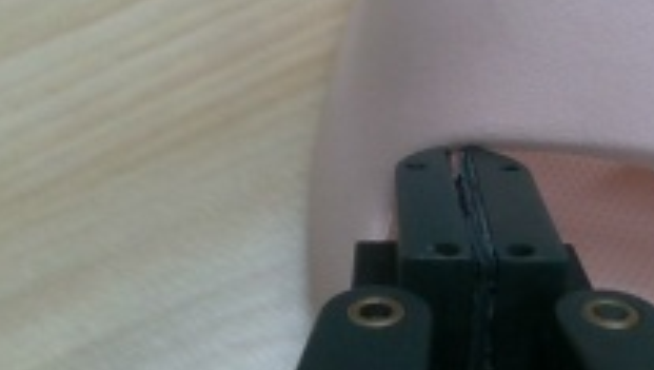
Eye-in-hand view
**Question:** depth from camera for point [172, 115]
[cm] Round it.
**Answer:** 16 cm from the camera.

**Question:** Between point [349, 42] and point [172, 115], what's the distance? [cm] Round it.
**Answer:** 4 cm

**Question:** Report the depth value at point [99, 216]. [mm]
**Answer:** Roughly 149 mm from the viewpoint.

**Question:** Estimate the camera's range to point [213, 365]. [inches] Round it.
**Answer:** 5 in, roughly.

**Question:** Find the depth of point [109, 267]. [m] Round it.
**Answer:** It's about 0.14 m away.

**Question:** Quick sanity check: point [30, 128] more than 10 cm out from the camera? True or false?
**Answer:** True

